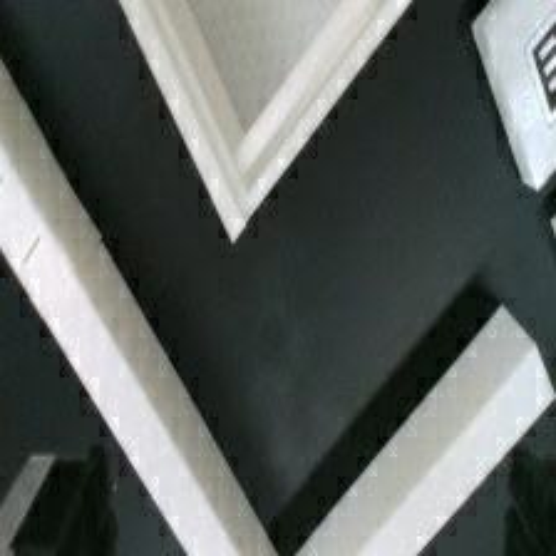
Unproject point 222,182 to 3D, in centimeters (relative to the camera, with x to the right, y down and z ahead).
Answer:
(-2.1, -1.8, 13.8)

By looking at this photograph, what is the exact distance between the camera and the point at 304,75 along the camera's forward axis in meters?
0.139

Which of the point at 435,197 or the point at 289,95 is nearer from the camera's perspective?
the point at 289,95

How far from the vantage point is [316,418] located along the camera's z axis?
223 millimetres

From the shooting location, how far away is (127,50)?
18.8 centimetres

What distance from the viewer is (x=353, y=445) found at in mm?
227

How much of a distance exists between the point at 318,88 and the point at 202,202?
3.30 inches

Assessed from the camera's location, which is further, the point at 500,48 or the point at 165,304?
the point at 165,304

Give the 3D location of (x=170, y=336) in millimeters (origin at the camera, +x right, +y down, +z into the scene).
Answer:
(-61, 19, 214)

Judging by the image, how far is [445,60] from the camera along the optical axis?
19.2 centimetres

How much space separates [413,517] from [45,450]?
0.666ft

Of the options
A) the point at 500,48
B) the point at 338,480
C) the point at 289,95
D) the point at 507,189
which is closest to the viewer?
the point at 289,95

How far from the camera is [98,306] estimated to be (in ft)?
0.596

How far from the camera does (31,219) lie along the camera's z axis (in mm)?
171

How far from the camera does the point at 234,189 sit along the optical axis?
14.0 cm

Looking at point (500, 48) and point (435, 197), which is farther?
point (435, 197)

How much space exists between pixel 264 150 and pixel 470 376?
0.437ft

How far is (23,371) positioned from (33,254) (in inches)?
2.51

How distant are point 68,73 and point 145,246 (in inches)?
2.29

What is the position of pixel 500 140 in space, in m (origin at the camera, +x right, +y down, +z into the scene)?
(0.110, -0.038, 0.199)

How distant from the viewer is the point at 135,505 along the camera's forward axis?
0.759ft

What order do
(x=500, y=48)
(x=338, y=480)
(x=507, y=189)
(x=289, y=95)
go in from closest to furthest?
(x=289, y=95), (x=500, y=48), (x=507, y=189), (x=338, y=480)

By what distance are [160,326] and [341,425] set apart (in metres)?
0.106
